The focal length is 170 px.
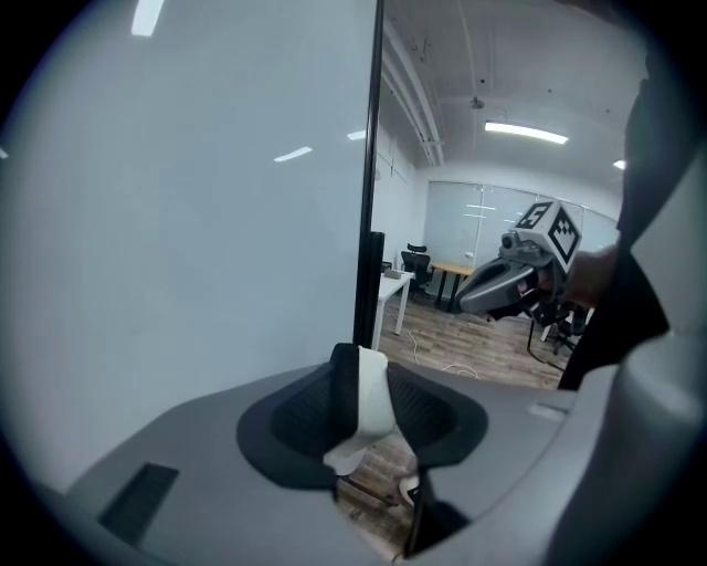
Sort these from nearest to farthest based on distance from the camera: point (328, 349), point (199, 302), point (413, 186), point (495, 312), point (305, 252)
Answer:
point (199, 302)
point (305, 252)
point (328, 349)
point (495, 312)
point (413, 186)

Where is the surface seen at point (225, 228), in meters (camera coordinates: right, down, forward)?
(-0.063, -0.026, 0.068)

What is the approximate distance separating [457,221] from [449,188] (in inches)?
26.00

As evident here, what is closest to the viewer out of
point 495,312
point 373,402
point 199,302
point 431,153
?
point 199,302

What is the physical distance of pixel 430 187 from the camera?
2.79 metres

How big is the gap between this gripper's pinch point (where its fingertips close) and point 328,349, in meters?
0.08

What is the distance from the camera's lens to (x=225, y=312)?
0.250ft

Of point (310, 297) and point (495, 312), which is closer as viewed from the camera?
point (310, 297)

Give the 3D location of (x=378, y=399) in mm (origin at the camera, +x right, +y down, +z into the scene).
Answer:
(15, 76, 94)

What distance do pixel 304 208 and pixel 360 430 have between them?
0.494 ft

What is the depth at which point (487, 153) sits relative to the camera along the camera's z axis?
2.19 metres

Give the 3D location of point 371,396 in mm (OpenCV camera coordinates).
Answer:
(11, 73, 94)

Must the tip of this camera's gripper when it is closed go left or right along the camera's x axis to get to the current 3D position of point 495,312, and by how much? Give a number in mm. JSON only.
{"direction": "right", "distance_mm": 200}

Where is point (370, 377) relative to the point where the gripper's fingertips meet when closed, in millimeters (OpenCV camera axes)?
(2, 9, -10)

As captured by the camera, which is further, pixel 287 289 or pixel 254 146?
pixel 287 289

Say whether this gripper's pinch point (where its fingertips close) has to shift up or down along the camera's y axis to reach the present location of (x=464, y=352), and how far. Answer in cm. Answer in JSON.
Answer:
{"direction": "down", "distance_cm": 77.3}

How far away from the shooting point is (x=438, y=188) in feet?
9.02

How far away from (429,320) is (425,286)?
0.93 metres

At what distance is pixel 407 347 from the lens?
174.9cm

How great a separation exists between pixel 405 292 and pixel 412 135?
9.291ft

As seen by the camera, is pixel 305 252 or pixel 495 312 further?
pixel 495 312

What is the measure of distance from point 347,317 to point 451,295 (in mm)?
3003

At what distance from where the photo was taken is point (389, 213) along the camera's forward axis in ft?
7.49

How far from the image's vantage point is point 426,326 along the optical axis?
2.18 m

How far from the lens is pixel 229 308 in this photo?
77 millimetres

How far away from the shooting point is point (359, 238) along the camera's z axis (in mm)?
180

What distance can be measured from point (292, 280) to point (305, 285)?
0.047 ft
